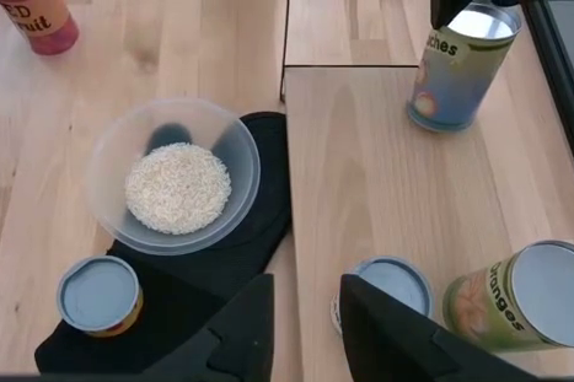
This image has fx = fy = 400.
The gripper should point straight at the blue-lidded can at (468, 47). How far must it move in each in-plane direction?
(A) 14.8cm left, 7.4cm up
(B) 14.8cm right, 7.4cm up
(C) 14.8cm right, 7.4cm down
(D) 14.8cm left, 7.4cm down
B
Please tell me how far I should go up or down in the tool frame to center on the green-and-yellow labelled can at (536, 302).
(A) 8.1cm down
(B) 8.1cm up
A
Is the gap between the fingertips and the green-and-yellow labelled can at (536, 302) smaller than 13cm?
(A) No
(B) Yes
A
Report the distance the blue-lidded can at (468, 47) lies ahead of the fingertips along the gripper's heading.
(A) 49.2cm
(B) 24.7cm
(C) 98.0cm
B
